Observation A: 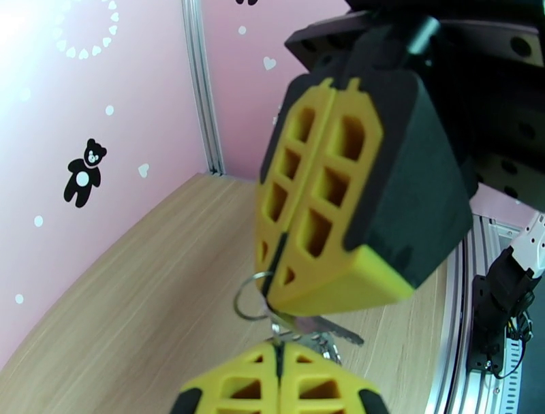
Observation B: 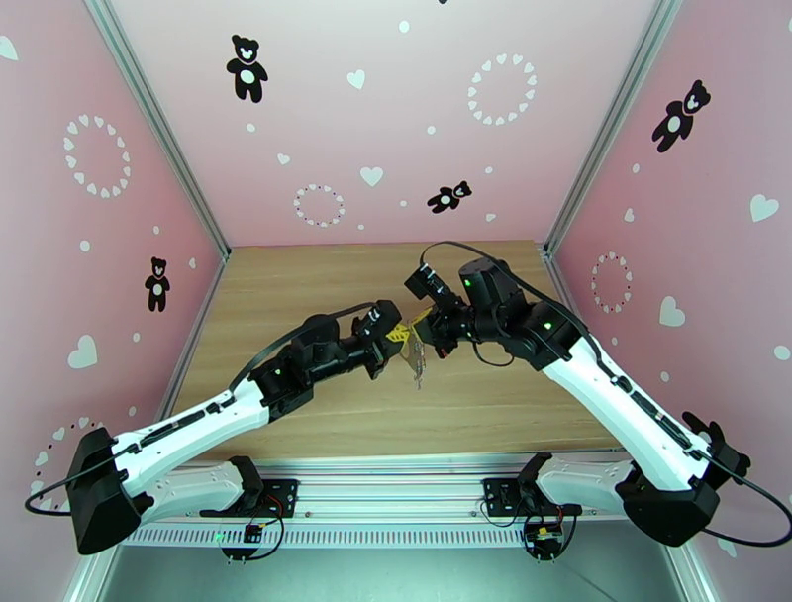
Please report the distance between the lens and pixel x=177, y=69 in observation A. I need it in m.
Maybe 0.674 metres.

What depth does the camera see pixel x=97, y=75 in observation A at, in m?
Roughly 0.468 metres from the viewpoint.

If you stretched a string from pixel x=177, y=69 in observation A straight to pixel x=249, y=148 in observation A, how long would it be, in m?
They're about 0.318 metres apart.

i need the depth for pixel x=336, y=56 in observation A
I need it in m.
Estimated at 0.074 metres.

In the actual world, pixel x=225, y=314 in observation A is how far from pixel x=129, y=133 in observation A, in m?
I get 0.476 metres.

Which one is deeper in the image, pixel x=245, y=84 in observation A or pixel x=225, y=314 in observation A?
I'd go with pixel x=245, y=84 in observation A.

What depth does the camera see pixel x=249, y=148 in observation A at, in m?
About 0.811 metres.

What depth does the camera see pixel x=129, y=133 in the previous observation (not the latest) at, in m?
It's roughly 0.597 metres from the lens.

